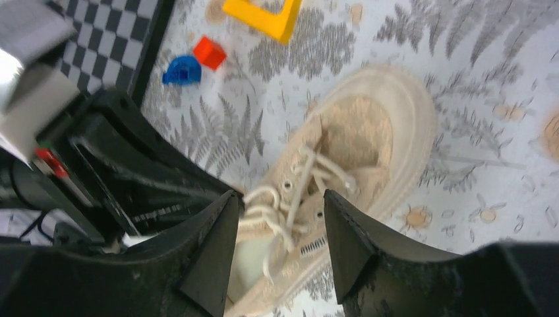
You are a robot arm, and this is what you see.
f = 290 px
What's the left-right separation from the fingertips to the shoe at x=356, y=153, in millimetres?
59 mm right
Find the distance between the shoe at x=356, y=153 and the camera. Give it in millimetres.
224 mm
